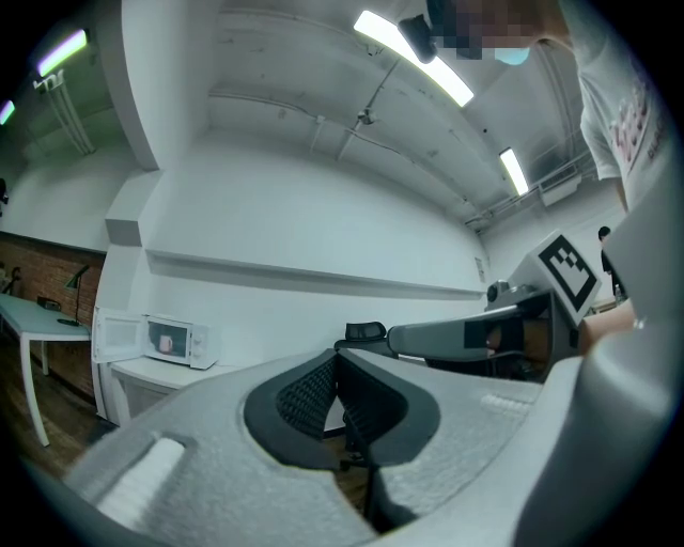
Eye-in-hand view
Camera distance of point x=452, y=286? Roughly is fine. -> 2.1 metres.
What's the range from the camera to point x=422, y=302? Roughly is fine. -> 2.0 metres.
What's the camera depth reading for point x=250, y=281? Roughly is fine. -> 1.2 metres.
Is the camera more than 1 metre away from point x=457, y=296? (Y/N) -> Y.
Which is closest to the camera between point x=367, y=384 and point x=239, y=207? -> Point x=367, y=384.
